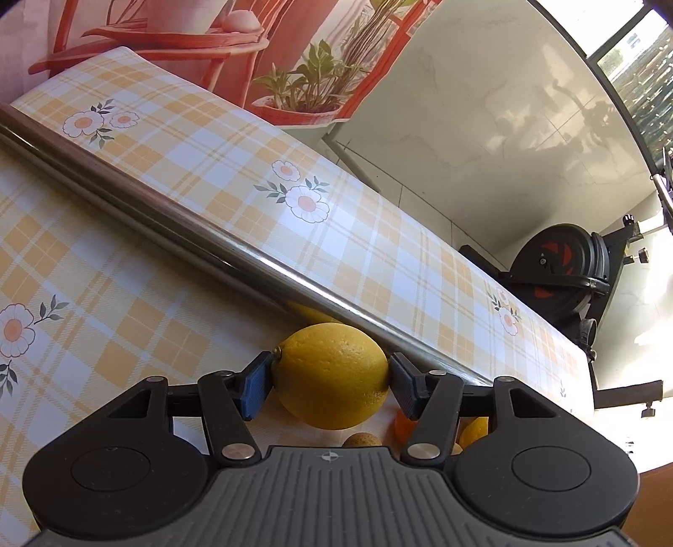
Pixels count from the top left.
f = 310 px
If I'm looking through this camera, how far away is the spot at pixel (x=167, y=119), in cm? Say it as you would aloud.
twenty-two centimetres
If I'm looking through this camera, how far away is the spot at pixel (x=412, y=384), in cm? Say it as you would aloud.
ten centimetres
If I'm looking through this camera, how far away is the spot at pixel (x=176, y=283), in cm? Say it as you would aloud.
seventeen centimetres
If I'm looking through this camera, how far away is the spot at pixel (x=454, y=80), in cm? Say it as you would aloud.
ninety-one centimetres
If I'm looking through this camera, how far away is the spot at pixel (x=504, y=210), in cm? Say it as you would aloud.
one hundred twenty-seven centimetres
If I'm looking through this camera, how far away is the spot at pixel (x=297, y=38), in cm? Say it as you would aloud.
fifty-four centimetres
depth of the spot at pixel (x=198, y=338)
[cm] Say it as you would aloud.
sixteen centimetres
